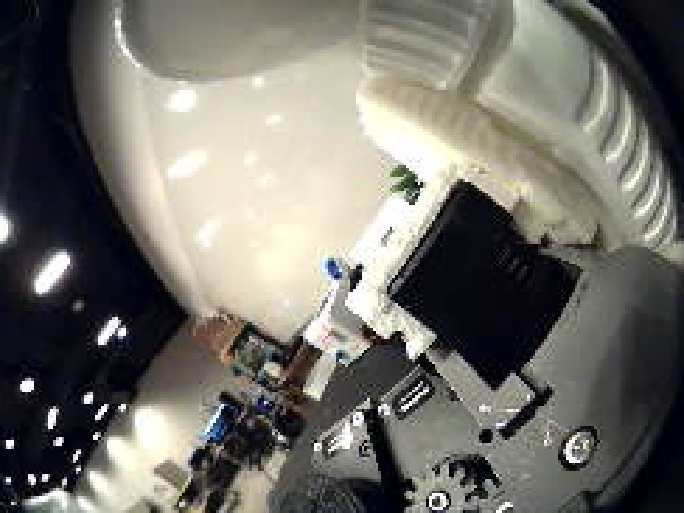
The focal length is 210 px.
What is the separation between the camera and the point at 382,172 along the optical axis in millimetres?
617

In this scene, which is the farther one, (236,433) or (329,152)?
(236,433)

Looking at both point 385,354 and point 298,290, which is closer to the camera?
point 385,354

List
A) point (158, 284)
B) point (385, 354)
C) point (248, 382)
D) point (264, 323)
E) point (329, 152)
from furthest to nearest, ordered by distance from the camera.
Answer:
point (248, 382)
point (158, 284)
point (264, 323)
point (329, 152)
point (385, 354)

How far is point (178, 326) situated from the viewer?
16.471 ft

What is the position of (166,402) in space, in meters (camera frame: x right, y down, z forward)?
(-4.315, 3.761, 3.474)

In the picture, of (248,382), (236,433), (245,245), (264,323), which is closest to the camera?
(245,245)

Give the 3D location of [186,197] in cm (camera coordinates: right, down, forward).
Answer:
(-94.3, -37.9, 106.7)

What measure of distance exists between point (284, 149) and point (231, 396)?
5.386 metres

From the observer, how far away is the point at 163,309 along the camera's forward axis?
4.224 m

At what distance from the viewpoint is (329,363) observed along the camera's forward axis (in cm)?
121.3

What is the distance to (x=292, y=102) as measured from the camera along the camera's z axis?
0.540m

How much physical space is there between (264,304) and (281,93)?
152.4 centimetres

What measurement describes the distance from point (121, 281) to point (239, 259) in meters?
3.792

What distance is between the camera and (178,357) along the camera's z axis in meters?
4.414

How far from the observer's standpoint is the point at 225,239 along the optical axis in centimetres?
120.7

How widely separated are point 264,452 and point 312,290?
369.2cm

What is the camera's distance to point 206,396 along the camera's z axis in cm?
403.5

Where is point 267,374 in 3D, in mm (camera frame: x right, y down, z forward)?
(-613, 1019, 1593)

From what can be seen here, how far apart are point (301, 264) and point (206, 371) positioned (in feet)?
18.687

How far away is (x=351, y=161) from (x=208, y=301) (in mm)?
2705

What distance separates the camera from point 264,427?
9.812 ft

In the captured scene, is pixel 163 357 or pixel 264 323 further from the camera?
pixel 163 357
